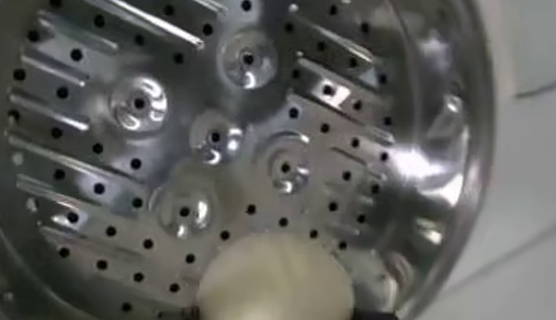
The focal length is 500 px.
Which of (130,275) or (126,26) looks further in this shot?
(130,275)

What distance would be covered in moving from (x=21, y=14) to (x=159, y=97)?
85 mm

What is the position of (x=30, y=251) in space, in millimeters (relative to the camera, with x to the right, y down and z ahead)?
(-151, 55, 294)

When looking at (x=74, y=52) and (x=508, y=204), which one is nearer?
(x=74, y=52)

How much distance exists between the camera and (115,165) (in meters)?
0.302

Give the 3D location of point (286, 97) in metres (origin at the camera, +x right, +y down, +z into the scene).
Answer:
(0.005, -0.039, 0.325)

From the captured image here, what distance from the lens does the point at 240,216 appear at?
330 mm

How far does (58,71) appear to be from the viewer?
0.283 meters

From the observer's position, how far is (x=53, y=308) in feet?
0.952

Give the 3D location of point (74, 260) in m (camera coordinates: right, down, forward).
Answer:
(-0.128, 0.063, 0.304)

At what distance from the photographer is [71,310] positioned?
305 millimetres

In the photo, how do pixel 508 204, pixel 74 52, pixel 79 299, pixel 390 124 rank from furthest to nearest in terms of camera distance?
pixel 508 204 → pixel 390 124 → pixel 79 299 → pixel 74 52

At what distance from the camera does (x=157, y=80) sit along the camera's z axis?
300 mm

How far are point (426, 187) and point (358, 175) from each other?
0.046 meters

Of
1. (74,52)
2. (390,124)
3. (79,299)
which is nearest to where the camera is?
(74,52)

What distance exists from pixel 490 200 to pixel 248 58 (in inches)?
14.72

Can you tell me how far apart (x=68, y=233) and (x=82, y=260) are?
2.0 cm

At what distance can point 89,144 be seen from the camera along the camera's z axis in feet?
0.968

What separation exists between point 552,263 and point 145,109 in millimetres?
489

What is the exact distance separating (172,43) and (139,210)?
10.4cm

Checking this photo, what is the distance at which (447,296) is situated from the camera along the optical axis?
1.850 feet

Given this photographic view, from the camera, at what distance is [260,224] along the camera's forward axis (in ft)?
1.094

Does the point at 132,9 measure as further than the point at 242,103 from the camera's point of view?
No
